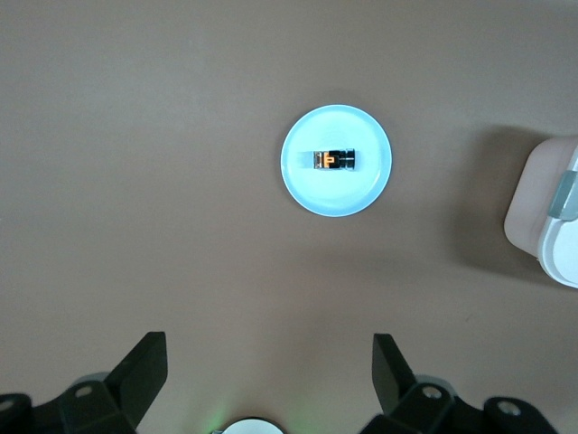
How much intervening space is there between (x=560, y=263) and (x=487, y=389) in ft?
1.151

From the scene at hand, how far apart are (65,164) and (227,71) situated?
1.060ft

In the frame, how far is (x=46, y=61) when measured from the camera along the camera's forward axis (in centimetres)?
56.9

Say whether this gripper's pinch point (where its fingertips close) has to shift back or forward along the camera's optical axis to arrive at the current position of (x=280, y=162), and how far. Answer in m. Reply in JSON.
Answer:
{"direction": "forward", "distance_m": 0.438}

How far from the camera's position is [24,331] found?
0.666m

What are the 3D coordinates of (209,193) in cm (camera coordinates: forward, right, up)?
(61.3, -14.3, 4.7)

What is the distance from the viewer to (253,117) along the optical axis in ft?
1.927

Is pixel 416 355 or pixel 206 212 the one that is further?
pixel 416 355

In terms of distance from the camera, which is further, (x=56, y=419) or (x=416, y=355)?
(x=416, y=355)

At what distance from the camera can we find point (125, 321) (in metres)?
0.662

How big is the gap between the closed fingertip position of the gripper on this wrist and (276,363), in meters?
0.558

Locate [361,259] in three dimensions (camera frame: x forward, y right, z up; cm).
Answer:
(63.7, 12.7, -7.1)

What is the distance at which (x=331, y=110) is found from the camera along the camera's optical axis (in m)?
0.575

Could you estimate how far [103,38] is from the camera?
0.562 meters

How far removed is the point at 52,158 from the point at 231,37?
370 millimetres

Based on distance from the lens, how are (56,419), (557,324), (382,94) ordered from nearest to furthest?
(56,419) → (382,94) → (557,324)

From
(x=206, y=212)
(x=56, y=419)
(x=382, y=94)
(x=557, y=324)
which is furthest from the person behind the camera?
(x=557, y=324)

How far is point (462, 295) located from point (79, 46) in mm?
792

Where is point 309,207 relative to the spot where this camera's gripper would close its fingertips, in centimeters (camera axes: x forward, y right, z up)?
(43.7, 4.0, 8.5)

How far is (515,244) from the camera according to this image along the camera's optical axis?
1.957 ft

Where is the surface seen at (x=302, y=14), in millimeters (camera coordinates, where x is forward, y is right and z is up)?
(555, 18, 328)

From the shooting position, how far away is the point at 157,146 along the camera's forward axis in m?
0.596

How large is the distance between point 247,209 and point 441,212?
34.4 centimetres

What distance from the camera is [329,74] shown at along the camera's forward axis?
1.882 feet

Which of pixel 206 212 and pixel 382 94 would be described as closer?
pixel 382 94

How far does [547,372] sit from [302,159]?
0.635 metres

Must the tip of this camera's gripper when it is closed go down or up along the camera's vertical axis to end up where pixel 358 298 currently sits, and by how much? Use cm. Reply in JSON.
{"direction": "down", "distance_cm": 8.3}
